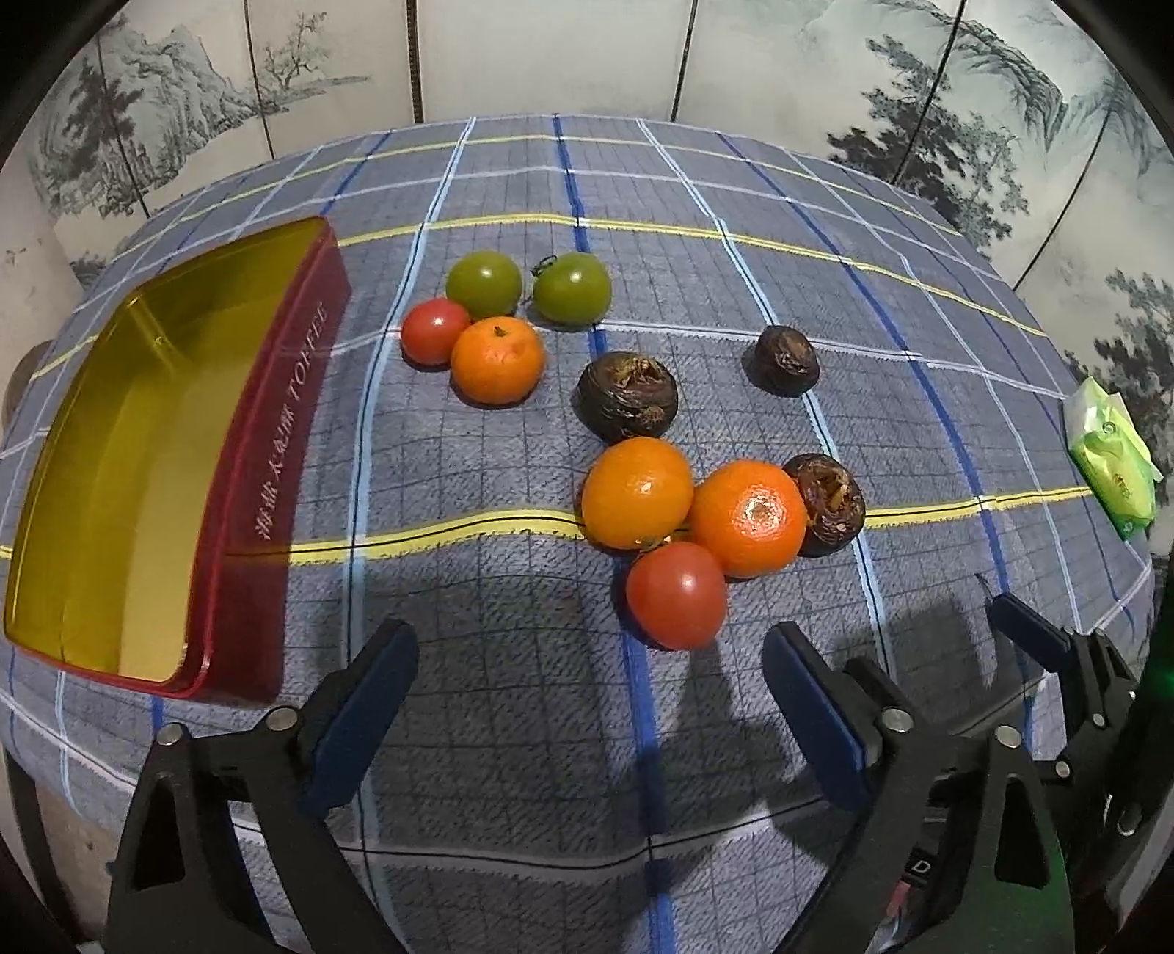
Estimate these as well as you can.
The span of the small red tomato at [674, 588] from edge to edge is 1 in.
From where the picture was taken, the dark brown fruit at [829, 492] is about 6 in away.
The camera depth at the small red tomato at [674, 588] is 5 in.
